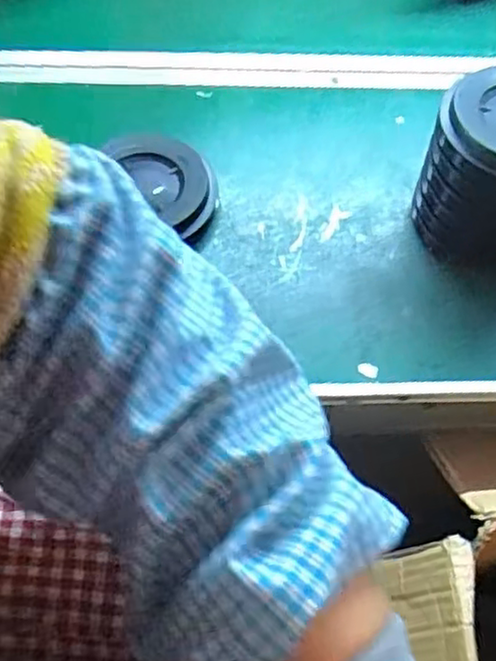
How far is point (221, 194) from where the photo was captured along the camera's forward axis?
1.970 feet

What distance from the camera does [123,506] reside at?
24.0 centimetres

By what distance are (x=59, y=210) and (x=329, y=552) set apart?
0.489 feet

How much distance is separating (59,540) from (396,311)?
0.313m

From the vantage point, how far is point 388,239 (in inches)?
22.97

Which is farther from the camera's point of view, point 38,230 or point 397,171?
point 397,171

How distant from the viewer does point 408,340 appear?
537 millimetres

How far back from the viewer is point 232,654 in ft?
0.752

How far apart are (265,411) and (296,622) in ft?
0.255

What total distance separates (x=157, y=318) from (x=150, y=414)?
3.4cm

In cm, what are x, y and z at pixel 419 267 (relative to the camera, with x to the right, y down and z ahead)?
(14.8, -5.4, 57.2)

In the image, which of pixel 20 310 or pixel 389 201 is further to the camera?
pixel 389 201

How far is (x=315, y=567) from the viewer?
232mm

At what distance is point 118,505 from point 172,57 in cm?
54.9

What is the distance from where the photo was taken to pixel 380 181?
61.7cm

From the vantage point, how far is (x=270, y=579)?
8.94 inches

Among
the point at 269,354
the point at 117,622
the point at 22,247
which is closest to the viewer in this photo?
the point at 22,247

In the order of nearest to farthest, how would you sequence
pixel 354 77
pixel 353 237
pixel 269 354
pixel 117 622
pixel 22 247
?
pixel 22 247 → pixel 269 354 → pixel 117 622 → pixel 353 237 → pixel 354 77

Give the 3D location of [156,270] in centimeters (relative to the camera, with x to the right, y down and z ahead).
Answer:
(-3.3, -2.2, 25.0)

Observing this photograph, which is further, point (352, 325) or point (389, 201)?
point (389, 201)

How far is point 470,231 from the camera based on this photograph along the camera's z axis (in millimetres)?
531

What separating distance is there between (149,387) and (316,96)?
514mm

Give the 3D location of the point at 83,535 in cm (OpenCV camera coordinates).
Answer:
(-8.2, 10.3, 36.2)
